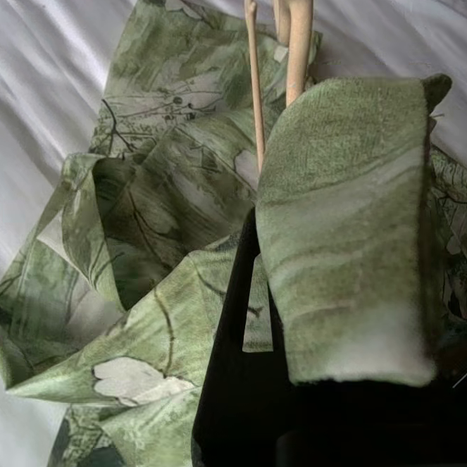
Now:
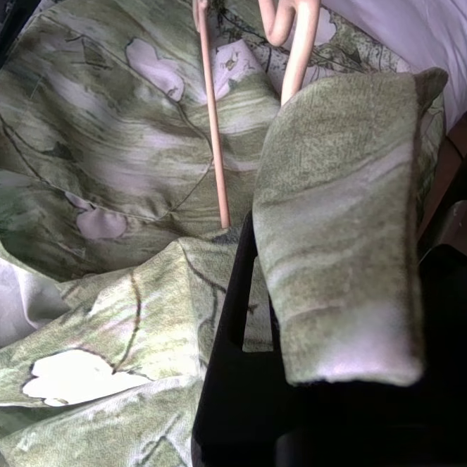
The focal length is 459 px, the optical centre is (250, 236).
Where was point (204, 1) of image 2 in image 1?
hidden
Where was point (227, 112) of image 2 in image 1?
hidden
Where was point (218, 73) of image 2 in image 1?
hidden
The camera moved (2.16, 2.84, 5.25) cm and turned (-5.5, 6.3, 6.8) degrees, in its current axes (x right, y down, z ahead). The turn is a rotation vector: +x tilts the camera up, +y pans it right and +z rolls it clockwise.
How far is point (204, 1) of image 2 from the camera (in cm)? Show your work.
Match in image 1: hidden, so can't triangulate
Estimated depth ≈ 28.9 cm
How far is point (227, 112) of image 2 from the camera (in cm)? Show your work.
Match in image 1: hidden, so can't triangulate
Estimated depth ≈ 28.2 cm
